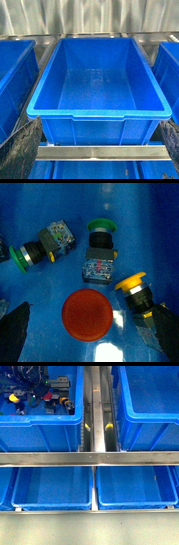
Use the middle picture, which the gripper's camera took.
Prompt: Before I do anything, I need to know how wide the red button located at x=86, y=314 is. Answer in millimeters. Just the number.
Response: 38

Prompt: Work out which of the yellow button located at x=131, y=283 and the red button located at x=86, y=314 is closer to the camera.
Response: red button

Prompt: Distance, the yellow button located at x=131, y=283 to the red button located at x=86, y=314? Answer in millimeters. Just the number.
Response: 75

